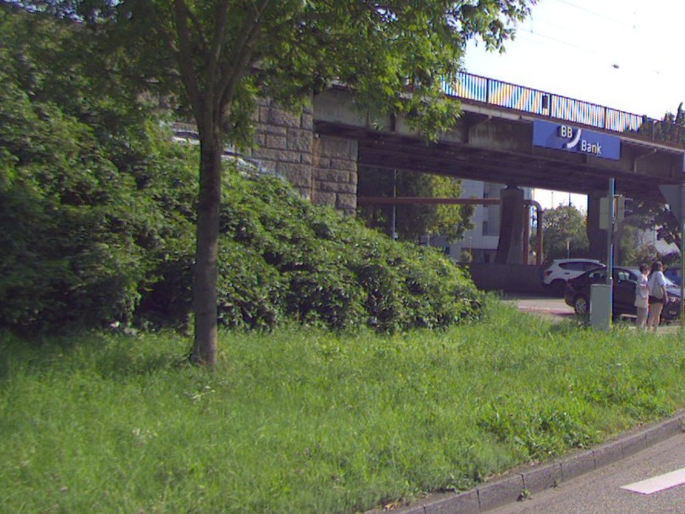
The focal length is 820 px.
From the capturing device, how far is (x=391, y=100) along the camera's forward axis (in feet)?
34.1

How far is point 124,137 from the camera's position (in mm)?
14582

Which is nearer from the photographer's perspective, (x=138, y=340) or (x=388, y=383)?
(x=388, y=383)

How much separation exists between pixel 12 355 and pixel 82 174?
466cm

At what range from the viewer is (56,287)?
9888 millimetres

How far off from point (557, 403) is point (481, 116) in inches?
852

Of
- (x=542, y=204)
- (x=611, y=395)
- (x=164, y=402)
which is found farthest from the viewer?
(x=542, y=204)

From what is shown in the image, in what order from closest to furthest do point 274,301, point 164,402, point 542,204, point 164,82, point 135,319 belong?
1. point 164,402
2. point 164,82
3. point 135,319
4. point 274,301
5. point 542,204

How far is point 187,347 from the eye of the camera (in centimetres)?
867

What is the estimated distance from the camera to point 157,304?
11.1 m

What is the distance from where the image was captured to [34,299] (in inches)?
374

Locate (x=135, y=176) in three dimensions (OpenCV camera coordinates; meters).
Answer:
(-3.15, -1.20, 13.65)

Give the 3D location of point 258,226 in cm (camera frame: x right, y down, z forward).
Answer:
(-121, -43, 1276)

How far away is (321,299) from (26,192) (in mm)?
3867

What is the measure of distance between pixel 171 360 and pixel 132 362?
0.36 metres

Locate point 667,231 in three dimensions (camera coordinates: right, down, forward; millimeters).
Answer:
(26369, -2045, 63581)

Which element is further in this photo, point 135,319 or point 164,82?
point 135,319

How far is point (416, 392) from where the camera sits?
312 inches

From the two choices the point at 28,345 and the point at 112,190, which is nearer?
the point at 28,345

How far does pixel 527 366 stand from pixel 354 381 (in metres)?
2.62

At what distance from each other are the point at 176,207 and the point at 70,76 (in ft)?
21.1

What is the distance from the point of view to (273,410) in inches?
277

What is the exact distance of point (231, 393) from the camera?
25.8ft
